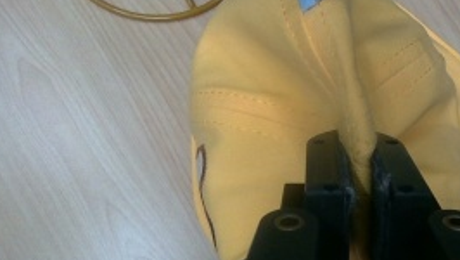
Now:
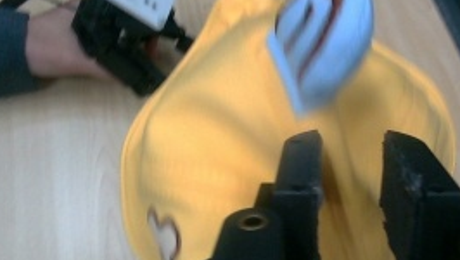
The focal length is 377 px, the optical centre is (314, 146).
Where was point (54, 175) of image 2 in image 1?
out of view
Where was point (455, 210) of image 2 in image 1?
on the gripper
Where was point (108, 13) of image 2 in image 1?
out of view
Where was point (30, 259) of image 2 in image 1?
out of view
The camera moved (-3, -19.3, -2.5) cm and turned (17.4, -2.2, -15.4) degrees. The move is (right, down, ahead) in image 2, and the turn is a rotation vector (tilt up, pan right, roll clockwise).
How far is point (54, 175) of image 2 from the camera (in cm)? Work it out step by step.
Match in image 1: out of view, so can't triangulate
Estimated depth ≈ 36.7 cm
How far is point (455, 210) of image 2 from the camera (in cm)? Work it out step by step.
Match in image 1: it moves with the camera, so can't triangulate
Estimated depth ≈ 7.4 cm
